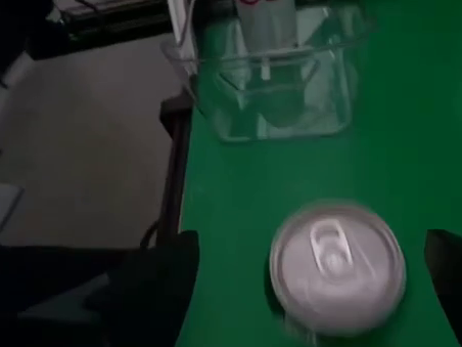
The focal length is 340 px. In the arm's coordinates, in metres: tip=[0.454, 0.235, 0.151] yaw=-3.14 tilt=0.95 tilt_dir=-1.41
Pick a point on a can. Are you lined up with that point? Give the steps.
Can: at (267, 15)
Where the gripper would land, going straight down: (335, 328)
Gap right in the image ≈ -0.042 m
Gap up in the image ≈ 0.313 m
Image right, in the arm's axes = (cos(yaw), sin(yaw)) = (cos(-3.14), sin(-3.14)) = (-1.000, -0.002)
Image up, in the arm's axes = (-sin(yaw), cos(yaw)) = (0.002, -1.000)
Move = gap right × image right + gap up × image up = -0.042 × (-1.000, -0.002) + 0.313 × (0.002, -1.000) = (0.043, -0.313) m
Goal = tip + move = (0.454, 0.235) + (0.043, -0.313) = (0.497, -0.078) m
Distance to move = √(0.043² + (-0.313)²) = 0.316 m
Lined up (within 0.02 m)? 0.316 ≥ 0.02, so no
